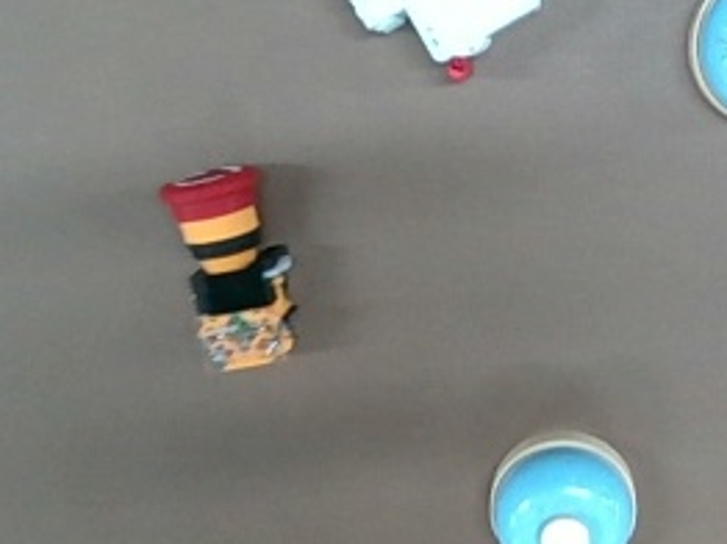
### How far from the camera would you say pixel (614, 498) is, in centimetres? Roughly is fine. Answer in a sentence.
From where the picture was taken, pixel (614, 498) is about 42 cm away.

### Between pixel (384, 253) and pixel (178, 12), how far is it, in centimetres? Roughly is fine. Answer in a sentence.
The actual distance between pixel (178, 12) and pixel (384, 253) is close to 12 cm.

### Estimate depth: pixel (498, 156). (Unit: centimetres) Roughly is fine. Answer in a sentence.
Pixel (498, 156) lies at roughly 44 cm from the camera.

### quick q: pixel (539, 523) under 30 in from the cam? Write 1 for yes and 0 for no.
1

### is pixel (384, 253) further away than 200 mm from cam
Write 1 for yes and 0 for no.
1

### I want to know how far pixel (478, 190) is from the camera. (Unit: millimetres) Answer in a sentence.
Pixel (478, 190) lies at roughly 441 mm from the camera.

